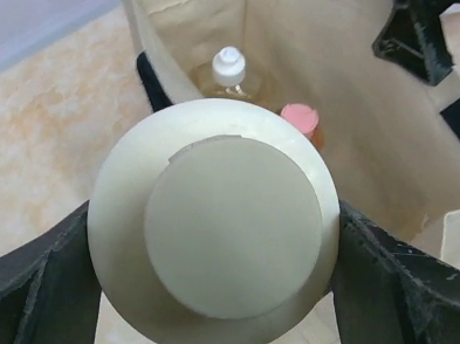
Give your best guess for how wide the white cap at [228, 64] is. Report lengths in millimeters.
Roughly 30 mm.

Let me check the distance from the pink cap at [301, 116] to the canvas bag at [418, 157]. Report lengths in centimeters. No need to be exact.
About 11 cm.

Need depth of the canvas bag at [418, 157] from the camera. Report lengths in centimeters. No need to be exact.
Somewhere near 39 cm.

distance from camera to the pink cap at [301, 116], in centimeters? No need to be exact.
Depth: 37 cm.

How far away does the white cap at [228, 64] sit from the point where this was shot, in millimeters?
The depth is 415 mm.

